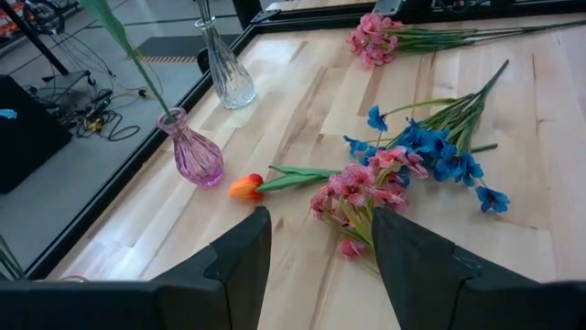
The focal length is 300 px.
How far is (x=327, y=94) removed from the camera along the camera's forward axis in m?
0.493

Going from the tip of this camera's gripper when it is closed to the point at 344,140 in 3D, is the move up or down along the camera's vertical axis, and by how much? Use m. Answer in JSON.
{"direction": "up", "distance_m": 0.056}

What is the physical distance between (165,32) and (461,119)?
393.5 cm

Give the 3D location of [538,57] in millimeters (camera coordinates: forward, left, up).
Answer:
(430, -356, 162)

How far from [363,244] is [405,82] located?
11.42 inches

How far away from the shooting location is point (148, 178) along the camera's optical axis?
462mm

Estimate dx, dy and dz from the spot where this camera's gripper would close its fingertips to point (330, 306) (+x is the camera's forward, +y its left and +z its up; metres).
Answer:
(0.164, -0.023, -0.109)

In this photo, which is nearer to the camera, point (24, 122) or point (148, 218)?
point (148, 218)

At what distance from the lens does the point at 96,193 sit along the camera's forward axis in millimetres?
441

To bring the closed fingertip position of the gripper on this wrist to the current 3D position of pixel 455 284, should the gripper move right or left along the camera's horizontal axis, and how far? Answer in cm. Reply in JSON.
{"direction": "right", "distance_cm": 2.2}

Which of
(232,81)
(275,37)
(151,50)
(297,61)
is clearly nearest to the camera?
(232,81)

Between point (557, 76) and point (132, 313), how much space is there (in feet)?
1.764

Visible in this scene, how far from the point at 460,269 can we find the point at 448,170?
261mm

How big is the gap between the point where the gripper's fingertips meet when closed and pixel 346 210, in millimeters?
175

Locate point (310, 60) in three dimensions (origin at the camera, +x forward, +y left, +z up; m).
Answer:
(0.579, -0.030, 0.208)

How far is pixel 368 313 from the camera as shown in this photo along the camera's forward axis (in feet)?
0.860

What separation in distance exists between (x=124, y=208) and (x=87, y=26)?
4.485 meters

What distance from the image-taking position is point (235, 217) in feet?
1.213

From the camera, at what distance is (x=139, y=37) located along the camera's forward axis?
3.601 metres

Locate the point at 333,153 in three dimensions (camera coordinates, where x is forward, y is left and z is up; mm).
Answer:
(401, -52, 19)

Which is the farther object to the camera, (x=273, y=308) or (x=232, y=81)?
(x=232, y=81)

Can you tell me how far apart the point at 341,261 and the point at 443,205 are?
4.86 inches

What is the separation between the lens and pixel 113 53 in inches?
128.33

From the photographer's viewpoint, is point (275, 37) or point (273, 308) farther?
point (275, 37)

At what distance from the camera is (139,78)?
9.232ft

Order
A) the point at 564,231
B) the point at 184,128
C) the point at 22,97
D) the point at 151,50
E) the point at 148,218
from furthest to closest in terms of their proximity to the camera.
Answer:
the point at 151,50 > the point at 22,97 > the point at 148,218 > the point at 184,128 > the point at 564,231

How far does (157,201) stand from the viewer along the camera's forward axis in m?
0.422
